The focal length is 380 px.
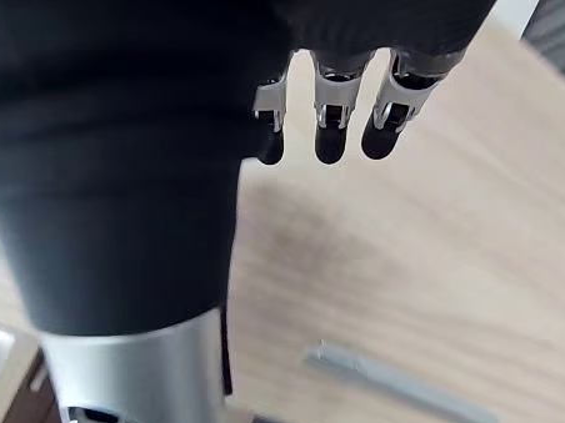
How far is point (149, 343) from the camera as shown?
2.40 inches

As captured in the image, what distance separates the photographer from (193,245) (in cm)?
6.6

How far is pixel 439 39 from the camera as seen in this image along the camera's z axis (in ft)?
0.29

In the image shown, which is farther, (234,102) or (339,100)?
(339,100)

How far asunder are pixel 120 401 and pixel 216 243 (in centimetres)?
3.1

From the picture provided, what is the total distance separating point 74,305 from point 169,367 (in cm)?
1.9

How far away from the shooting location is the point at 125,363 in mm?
60

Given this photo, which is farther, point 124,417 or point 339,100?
point 339,100

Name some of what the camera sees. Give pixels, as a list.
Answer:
- silver handle [400,386]

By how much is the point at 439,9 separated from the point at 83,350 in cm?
9.1

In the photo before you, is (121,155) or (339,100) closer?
(121,155)

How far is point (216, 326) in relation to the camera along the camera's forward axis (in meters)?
0.07

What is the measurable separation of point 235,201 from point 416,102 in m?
0.11

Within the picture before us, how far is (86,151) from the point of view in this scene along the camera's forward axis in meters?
0.06

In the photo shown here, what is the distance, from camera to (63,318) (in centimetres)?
6.1

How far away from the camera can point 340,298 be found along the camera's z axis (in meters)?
0.26

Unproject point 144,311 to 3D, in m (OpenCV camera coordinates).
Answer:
(-0.023, 0.017, 0.062)

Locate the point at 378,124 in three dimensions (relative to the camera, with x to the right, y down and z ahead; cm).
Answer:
(4.2, -3.8, 17.3)
